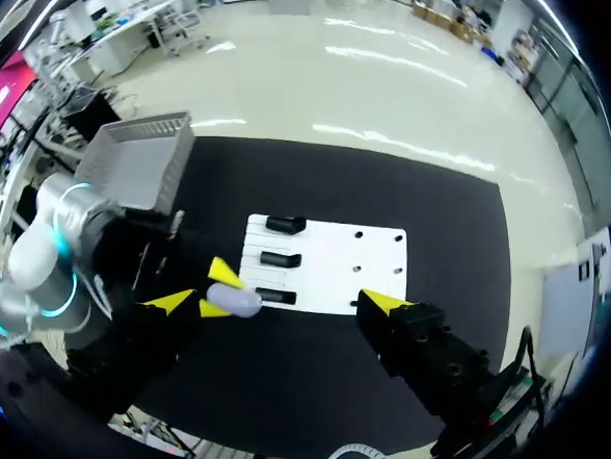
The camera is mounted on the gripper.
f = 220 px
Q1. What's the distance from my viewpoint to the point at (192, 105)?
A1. approx. 1.50 metres

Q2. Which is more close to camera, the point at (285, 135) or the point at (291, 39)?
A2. the point at (285, 135)

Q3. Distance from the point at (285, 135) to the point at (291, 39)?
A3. approx. 1.73 metres

